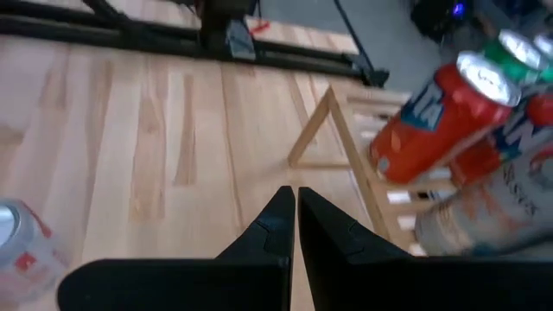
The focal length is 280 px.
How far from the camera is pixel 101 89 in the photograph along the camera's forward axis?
0.447m

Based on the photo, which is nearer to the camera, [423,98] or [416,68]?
[423,98]

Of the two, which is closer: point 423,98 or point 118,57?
point 423,98

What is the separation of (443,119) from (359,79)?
495 millimetres

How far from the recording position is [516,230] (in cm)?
18.6

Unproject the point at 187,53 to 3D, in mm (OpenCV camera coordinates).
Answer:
(-167, -191, 541)

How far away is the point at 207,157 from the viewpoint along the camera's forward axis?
43.7 centimetres

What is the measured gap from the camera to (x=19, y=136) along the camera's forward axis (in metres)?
0.366

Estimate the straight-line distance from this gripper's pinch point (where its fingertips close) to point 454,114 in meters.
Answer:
0.170

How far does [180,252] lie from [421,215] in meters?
0.276

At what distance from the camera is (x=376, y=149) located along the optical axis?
292 millimetres

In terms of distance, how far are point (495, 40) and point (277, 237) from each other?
1.095 ft

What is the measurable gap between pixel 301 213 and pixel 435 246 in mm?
204

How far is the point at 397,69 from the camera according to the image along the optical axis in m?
2.472

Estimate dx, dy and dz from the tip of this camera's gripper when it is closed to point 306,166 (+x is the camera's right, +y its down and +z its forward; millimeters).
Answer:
(45, 5, 377)

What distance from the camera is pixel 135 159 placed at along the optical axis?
1.307ft

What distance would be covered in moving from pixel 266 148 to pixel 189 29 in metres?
0.300

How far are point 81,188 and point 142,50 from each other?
28.5cm

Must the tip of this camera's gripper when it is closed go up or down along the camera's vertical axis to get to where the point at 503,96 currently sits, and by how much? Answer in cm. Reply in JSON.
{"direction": "up", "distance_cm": 6.0}

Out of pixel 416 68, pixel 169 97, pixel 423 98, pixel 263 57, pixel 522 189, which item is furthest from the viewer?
pixel 416 68

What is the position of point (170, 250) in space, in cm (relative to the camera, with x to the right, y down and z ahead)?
(-12.7, 12.0, 34.5)

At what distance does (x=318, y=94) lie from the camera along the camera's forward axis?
2.003 feet

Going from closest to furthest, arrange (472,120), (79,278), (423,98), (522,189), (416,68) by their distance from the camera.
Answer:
(79,278) → (522,189) → (472,120) → (423,98) → (416,68)

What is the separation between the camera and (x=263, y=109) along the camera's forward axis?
534mm

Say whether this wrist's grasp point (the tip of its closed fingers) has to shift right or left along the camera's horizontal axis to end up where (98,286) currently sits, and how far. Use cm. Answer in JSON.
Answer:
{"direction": "left", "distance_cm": 3.2}

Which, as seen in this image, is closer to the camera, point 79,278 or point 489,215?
point 79,278

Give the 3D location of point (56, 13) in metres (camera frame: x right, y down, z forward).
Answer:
(-0.382, -0.245, 0.489)
